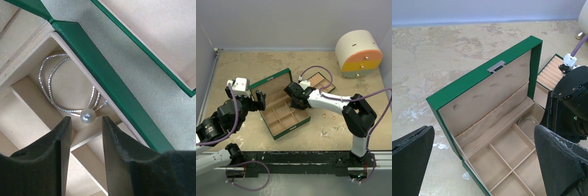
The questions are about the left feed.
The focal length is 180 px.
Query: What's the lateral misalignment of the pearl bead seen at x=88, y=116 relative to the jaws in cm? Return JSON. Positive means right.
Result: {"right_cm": 0.2}
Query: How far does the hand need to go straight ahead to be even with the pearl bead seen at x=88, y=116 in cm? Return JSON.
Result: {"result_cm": 1.6}
